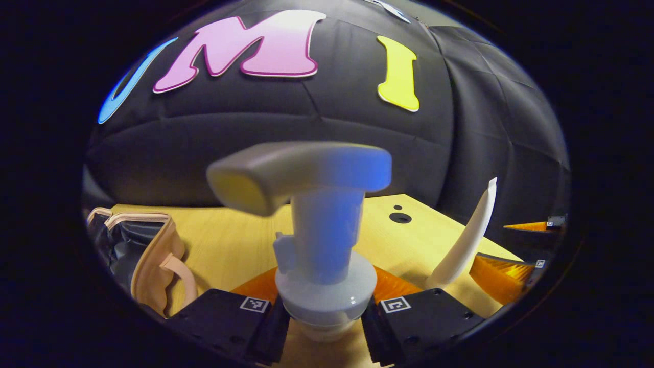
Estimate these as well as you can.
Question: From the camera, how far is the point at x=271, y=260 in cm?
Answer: The depth at the point at x=271, y=260 is 21.4 centimetres.

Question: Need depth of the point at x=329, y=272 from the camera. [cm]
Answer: Along the camera's viewing axis, the point at x=329, y=272 is 7.7 centimetres out.

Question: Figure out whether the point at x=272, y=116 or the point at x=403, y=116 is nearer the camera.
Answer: For the point at x=403, y=116 versus the point at x=272, y=116, closer to the camera is the point at x=272, y=116.

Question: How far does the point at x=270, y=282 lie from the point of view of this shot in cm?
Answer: Looking through the camera, the point at x=270, y=282 is about 9.6 centimetres away.

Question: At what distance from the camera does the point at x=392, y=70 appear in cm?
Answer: From the look of it, the point at x=392, y=70 is 28.4 centimetres from the camera.

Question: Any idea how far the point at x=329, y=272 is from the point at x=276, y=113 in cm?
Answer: A string stretched from the point at x=329, y=272 to the point at x=276, y=113 would measure 29.3 centimetres.

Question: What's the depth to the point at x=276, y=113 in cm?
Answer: The image puts the point at x=276, y=113 at a depth of 26.2 centimetres.

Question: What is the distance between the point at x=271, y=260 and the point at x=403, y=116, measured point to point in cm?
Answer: The distance of the point at x=271, y=260 from the point at x=403, y=116 is about 44.9 centimetres.

